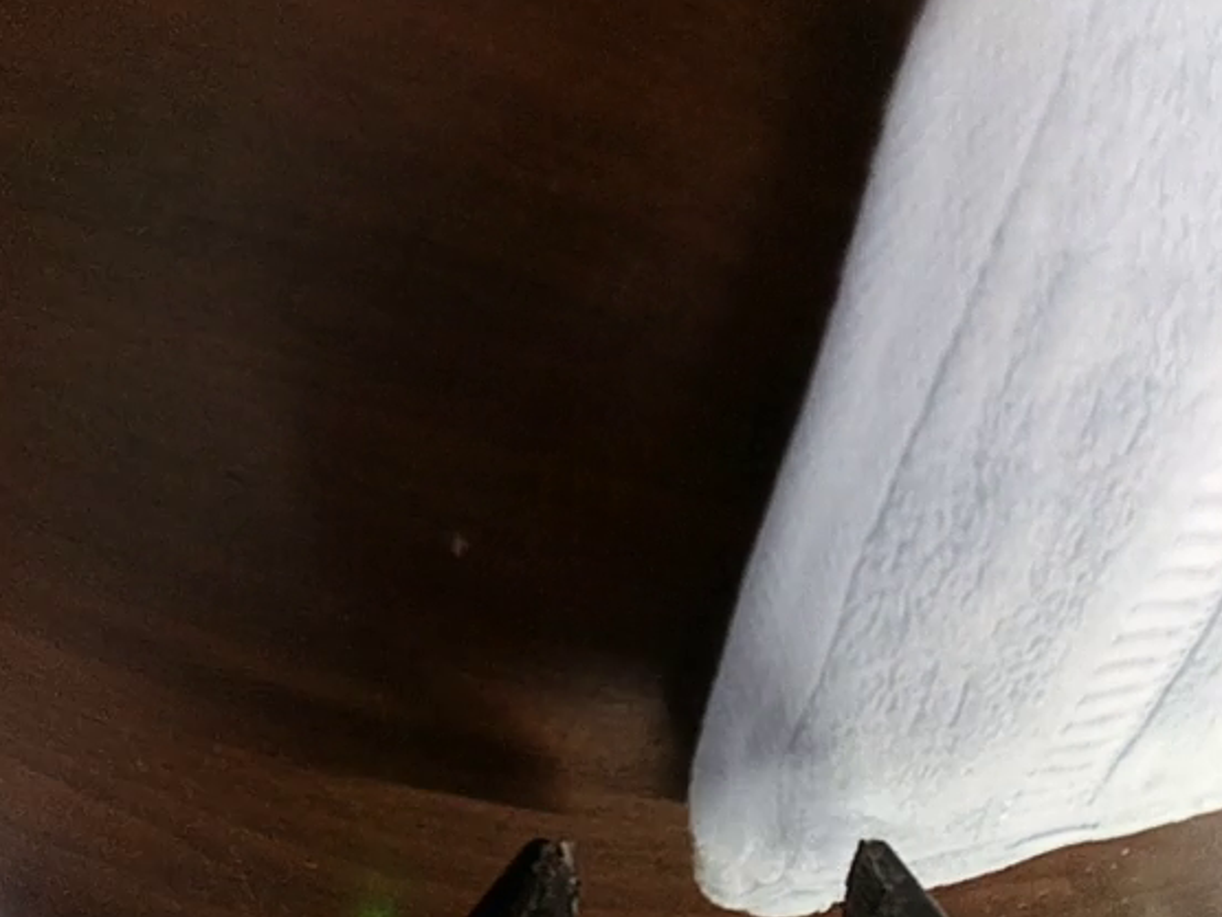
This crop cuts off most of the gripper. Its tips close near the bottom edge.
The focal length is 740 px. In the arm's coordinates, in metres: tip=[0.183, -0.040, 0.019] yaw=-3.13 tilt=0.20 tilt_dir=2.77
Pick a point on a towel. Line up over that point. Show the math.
Towel: at (1062, 599)
Spot straight below the gripper: (687, 799)
Offset right in the picture ≈ 0.053 m
Offset up in the picture ≈ 0.032 m
Picture right, in the arm's axes = (cos(yaw), sin(yaw)) = (cos(-3.13), sin(-3.13)) = (-1.000, -0.012)
Picture up, in the arm's axes = (-sin(yaw), cos(yaw)) = (0.012, -1.000)
Move = offset right × picture right + offset up × picture up = 0.053 × (-1.000, -0.012) + 0.032 × (0.012, -1.000) = (-0.053, -0.033) m
Target = tip + move = (0.183, -0.040) + (-0.053, -0.033) = (0.130, -0.073) m
Length of the move = √((-0.053)² + (-0.033)²) = 0.062 m
Lined up already (within 0.02 m)? 0.062 ≥ 0.02, so no
